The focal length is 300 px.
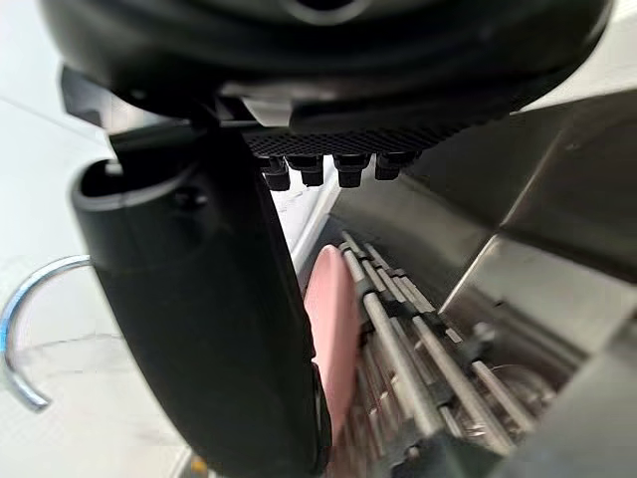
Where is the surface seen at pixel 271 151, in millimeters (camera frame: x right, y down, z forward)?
(-14, -25, 82)

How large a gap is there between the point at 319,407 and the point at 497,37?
9.2cm

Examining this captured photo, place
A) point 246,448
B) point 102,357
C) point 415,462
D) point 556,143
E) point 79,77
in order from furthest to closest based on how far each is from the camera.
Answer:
point 102,357, point 556,143, point 415,462, point 246,448, point 79,77

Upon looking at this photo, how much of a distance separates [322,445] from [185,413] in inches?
1.85

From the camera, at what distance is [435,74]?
0.148 feet

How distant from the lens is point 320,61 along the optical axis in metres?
0.04

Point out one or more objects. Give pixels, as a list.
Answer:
- plate [334, 329]

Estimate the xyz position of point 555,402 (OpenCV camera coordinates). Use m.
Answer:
(0.047, 0.032, 0.060)

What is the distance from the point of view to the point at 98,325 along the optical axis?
0.50m

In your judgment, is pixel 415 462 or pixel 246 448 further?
pixel 415 462

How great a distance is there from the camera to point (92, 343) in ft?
1.66

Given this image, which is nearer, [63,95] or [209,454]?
[63,95]

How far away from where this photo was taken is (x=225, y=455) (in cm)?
6.8

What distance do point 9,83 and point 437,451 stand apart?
57.0 cm

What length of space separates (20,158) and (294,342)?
20.43 inches

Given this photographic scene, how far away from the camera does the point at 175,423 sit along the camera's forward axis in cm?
6.6

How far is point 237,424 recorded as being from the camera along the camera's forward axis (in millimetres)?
64

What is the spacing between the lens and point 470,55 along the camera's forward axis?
0.04 metres
